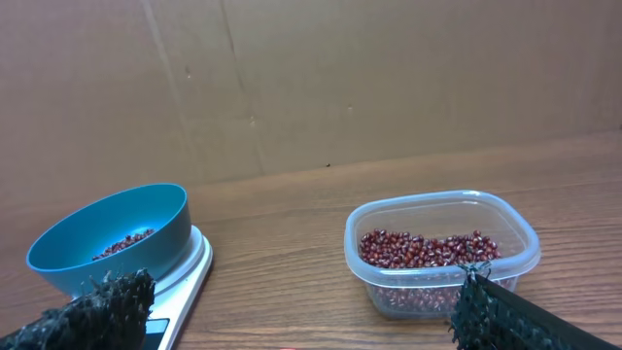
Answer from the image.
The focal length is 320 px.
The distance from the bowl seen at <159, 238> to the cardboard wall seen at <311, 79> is 15.2 in.
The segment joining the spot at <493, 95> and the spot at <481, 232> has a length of 13.4 in.
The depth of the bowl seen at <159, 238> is 12.7 in.
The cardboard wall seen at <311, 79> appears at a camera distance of 22.8 in.
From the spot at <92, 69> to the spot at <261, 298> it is 22.3 in.
